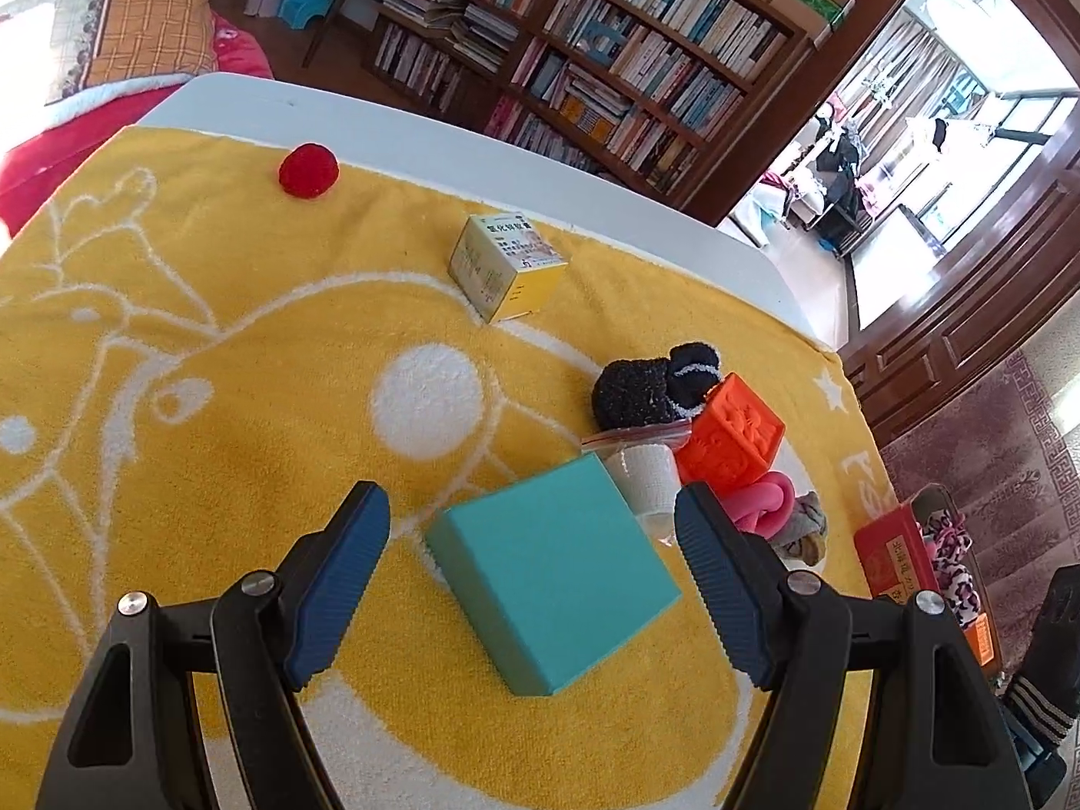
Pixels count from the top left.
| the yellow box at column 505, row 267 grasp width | 0.069 meters |
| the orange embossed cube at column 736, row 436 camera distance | 0.243 meters |
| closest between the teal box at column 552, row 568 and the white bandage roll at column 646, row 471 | the teal box |
